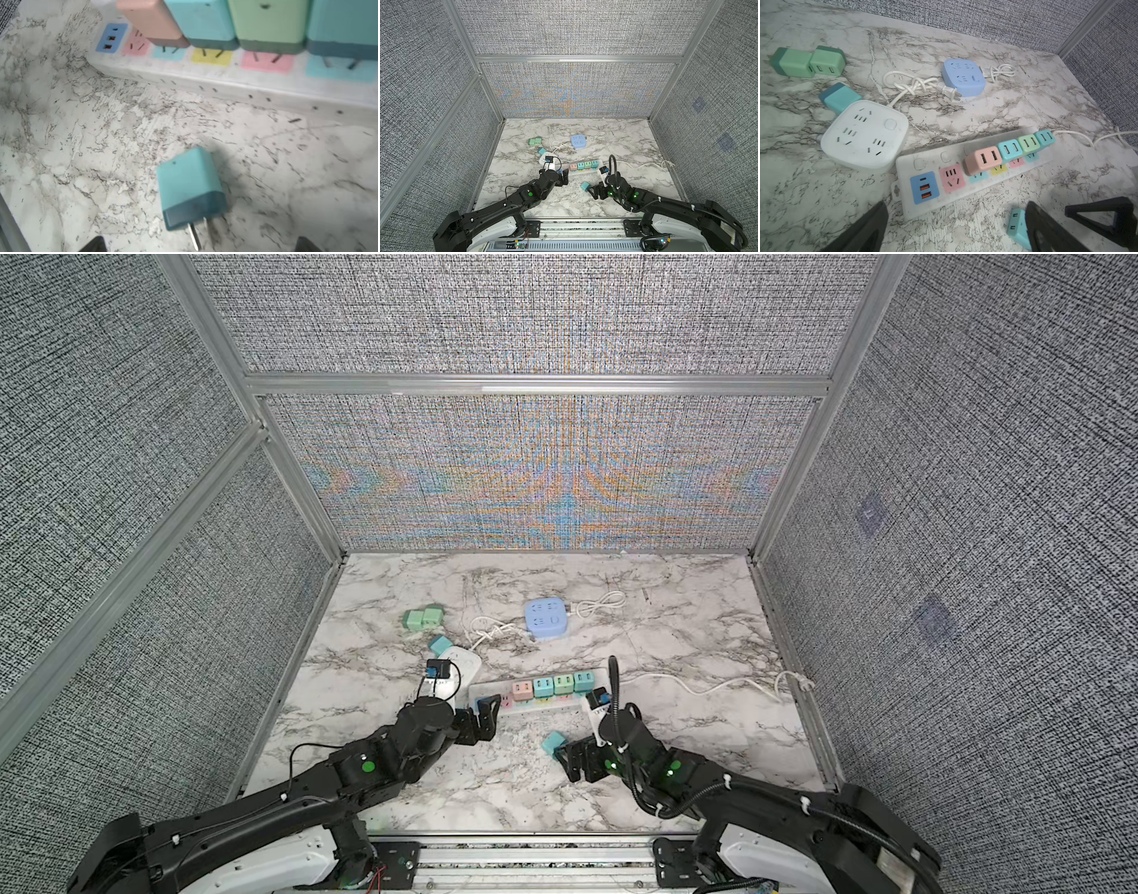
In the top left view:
**Question:** Which way is the teal plug at pixel 199,3 from the hand, and how far along each of the hand's axes?
**Answer:** Left: 0.004 metres, up: 0.101 metres, forward: 0.073 metres.

